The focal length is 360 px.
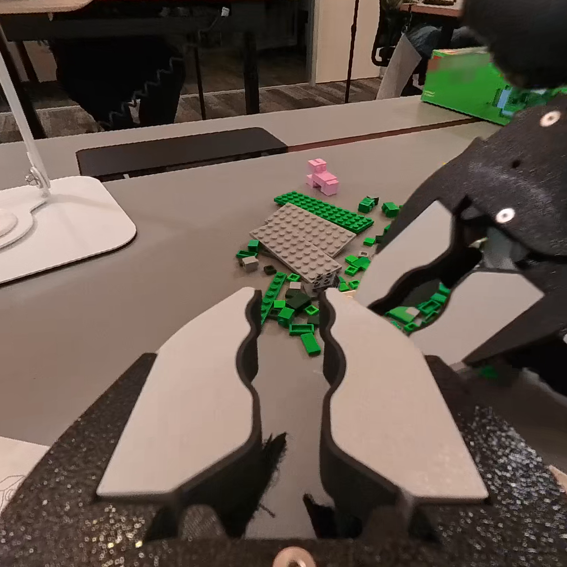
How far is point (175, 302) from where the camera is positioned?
256mm

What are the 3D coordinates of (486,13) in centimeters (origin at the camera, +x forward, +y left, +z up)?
(9.9, -5.2, 6.7)

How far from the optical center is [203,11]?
1.496 metres

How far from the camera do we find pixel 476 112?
61.7 cm

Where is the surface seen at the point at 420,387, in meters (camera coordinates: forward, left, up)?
(0.082, -0.032, -0.025)

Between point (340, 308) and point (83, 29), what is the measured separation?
1.647 meters

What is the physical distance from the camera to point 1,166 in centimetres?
44.2

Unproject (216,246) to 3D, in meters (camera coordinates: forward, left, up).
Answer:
(0.313, 0.056, 0.027)

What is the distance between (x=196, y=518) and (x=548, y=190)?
0.552ft

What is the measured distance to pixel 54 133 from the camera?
2.782 metres

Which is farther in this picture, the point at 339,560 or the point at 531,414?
the point at 531,414

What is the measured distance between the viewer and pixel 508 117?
578mm

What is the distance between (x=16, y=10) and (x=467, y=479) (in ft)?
1.213

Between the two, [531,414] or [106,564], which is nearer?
[106,564]

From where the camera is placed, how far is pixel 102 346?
0.223 m

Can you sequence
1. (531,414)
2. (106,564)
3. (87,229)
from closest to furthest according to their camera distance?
(106,564), (531,414), (87,229)

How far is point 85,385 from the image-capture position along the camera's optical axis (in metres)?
0.199

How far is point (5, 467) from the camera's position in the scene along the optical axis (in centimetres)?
15.1

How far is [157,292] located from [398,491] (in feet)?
0.766

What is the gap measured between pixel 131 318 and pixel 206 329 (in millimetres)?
160

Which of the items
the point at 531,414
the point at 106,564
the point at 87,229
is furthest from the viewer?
the point at 87,229

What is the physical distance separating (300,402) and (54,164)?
1.403 feet
